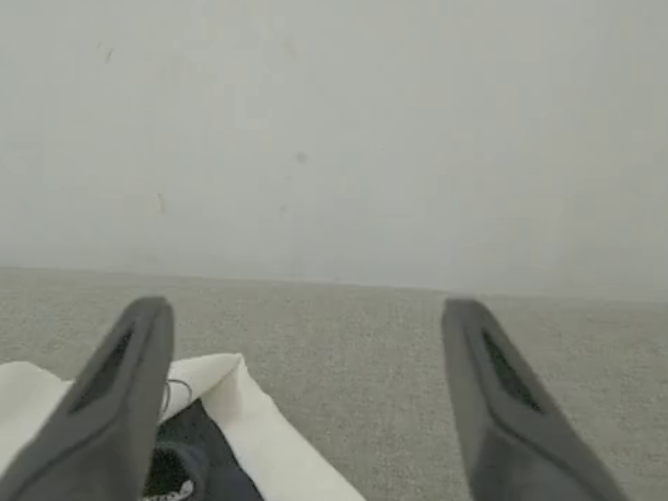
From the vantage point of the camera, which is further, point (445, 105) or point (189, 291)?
point (445, 105)

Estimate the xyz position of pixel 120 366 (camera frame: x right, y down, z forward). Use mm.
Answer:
(-29, 16, 94)

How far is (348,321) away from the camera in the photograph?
412 millimetres

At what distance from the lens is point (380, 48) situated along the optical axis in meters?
0.522

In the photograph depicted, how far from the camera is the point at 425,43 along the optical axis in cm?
51.7

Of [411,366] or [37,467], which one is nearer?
[37,467]

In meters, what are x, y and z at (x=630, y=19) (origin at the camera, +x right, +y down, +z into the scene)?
(0.209, -0.164, 0.495)

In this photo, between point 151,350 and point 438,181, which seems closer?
point 151,350

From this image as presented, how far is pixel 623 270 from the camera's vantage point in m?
0.589

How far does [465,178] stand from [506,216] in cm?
4.8

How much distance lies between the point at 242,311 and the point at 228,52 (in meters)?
0.225

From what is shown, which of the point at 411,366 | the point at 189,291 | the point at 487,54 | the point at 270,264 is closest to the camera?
the point at 411,366

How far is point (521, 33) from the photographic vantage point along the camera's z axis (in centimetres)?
50.7

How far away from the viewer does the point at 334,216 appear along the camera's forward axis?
1.947ft

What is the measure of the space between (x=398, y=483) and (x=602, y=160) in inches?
14.09

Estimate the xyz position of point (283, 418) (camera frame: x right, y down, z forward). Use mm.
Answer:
(-22, 70, 293)

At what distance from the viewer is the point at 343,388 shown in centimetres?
34.3

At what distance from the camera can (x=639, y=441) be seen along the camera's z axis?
0.317 metres

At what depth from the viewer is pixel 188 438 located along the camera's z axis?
0.888ft

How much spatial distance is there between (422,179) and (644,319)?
0.206 meters

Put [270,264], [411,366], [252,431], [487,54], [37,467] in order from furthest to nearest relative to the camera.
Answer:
1. [270,264]
2. [487,54]
3. [411,366]
4. [252,431]
5. [37,467]

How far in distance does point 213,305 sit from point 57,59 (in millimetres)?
273

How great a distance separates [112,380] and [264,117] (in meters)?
0.483
